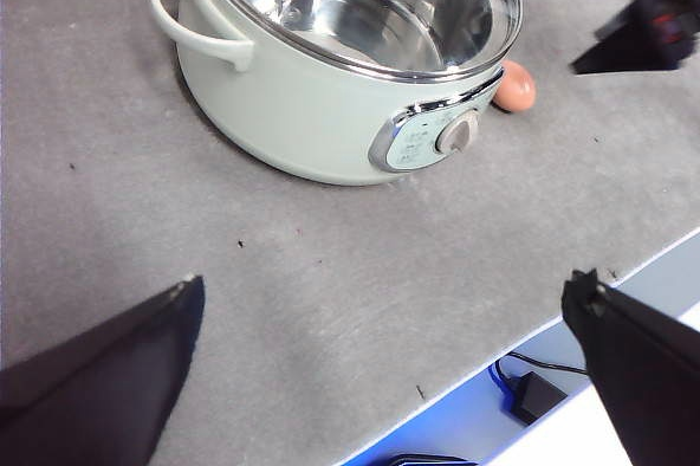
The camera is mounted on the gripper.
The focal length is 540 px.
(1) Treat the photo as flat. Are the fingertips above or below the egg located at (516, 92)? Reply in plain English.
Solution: The fingertips appear below the egg located at (516, 92) in the photo.
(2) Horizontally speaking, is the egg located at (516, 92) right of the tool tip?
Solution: yes
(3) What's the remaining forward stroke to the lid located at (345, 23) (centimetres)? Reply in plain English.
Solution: The lid located at (345, 23) lies ahead of the gripper tips, along the gripper axis, by 40.4 centimetres.
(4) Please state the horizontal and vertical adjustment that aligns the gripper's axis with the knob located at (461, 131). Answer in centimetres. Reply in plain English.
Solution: The in-plane displacement from the gripper axis to the knob located at (461, 131) amounts to 5.3 centimetres right and 2.8 centimetres down.
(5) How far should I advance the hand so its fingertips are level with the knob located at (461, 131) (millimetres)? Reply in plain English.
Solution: The gripper's remaining advance to be level with the knob located at (461, 131) is 256 millimetres.
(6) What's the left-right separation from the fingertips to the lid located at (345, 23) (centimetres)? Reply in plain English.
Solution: The lateral offset of the lid located at (345, 23) from the gripper fingertips is 3.8 centimetres left.
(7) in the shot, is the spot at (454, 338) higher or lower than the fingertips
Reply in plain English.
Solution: In the shot, the spot at (454, 338) appears lower than the fingertips.
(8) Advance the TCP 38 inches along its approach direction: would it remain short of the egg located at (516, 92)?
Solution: no
